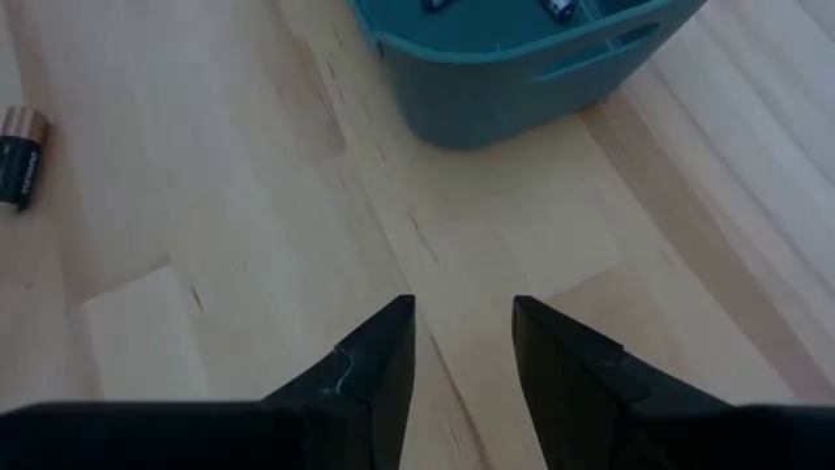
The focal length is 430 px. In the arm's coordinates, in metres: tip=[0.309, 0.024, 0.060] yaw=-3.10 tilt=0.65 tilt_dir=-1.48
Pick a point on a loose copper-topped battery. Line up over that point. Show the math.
Loose copper-topped battery: at (20, 156)
Going straight down, the gripper lands at: (453, 331)
Gap right in the image ≈ -0.197 m
Gap up in the image ≈ 0.078 m
Image right, in the arm's axes = (cos(yaw), sin(yaw)) = (cos(-3.10), sin(-3.10)) = (-0.999, -0.042)
Image up, in the arm's axes = (-sin(yaw), cos(yaw)) = (0.042, -0.999)
Move = gap right · image right + gap up · image up = -0.197 · (-0.999, -0.042) + 0.078 · (0.042, -0.999) = (0.200, -0.070) m
New position = tip + move = (0.309, 0.024) + (0.200, -0.070) = (0.509, -0.046) m
Distance to move = √(0.200² + (-0.070)²) = 0.212 m
Lined up already (within 0.02 m)? 0.212 ≥ 0.02, so no
